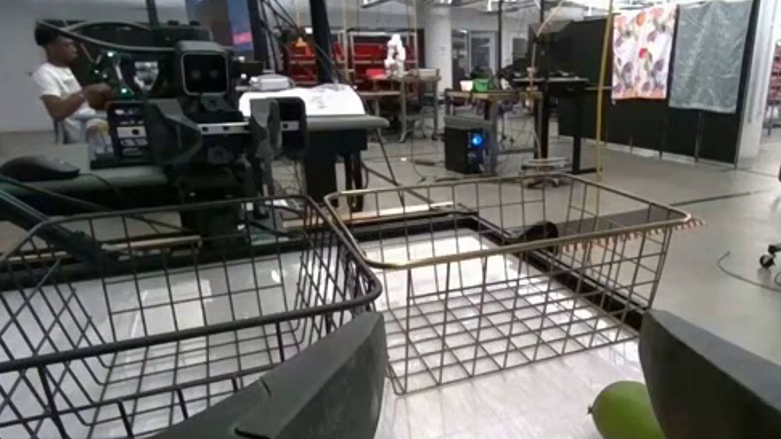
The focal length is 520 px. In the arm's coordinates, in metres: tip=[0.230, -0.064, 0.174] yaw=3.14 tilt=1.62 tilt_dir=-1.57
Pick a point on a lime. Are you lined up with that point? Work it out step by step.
Lime: pixel (630, 420)
Spot straight below the gripper: below the picture
Gap right in the picture ~ 0.097 m
Gap up in the picture ~ 0.183 m
Picture right, in the arm's axes = (cos(yaw), sin(yaw)) = (cos(3.14), sin(3.14)) = (-1.000, 0.002)
Picture up, in the arm's axes = (-sin(yaw), cos(yaw)) = (-0.002, -1.000)
Move = gap right * picture right + gap up * picture up = 0.097 * (-1.000, 0.002) + 0.183 * (-0.002, -1.000) = (-0.097, -0.183) m
Target = tip + move = (0.230, -0.064) + (-0.097, -0.183) = (0.133, -0.247) m
Length of the move = sqrt((-0.097)**2 + (-0.183)**2) = 0.207 m
Lined up (within 0.02 m)? 0.207 >= 0.02, so no
